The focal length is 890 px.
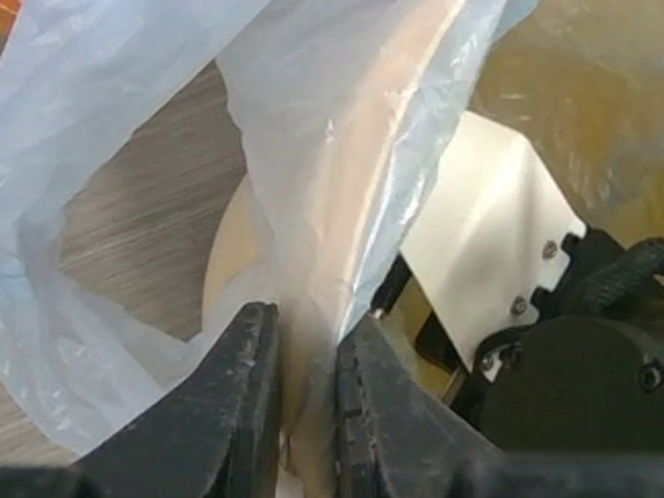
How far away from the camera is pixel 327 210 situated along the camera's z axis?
0.136 meters

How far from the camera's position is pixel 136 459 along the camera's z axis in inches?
3.26

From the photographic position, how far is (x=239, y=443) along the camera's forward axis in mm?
90

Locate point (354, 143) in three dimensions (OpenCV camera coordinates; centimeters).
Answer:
(0.3, -1.6, 13.6)

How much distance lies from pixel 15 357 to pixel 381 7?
0.112m

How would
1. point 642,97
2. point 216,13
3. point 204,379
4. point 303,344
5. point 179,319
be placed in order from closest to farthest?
point 204,379 < point 303,344 < point 216,13 < point 642,97 < point 179,319

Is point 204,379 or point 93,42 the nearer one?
point 204,379

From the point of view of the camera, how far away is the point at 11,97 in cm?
16.6

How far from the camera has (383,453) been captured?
86mm

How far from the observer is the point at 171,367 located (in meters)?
0.215

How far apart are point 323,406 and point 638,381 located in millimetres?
63

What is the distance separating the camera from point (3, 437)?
352 mm

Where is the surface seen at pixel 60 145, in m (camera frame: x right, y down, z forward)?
(-0.053, -0.020, 0.172)

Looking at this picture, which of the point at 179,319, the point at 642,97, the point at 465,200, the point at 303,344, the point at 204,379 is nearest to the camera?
the point at 204,379

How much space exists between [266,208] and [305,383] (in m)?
0.032

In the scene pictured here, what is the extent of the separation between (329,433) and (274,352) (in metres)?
0.014

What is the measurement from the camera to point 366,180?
0.441 feet

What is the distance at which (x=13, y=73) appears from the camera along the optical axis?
0.540 ft

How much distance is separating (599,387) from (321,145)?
0.073 m

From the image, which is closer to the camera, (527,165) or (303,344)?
(303,344)

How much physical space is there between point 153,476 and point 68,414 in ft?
0.427

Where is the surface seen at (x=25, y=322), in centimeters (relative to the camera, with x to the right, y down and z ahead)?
(-6.7, 1.6, 19.3)
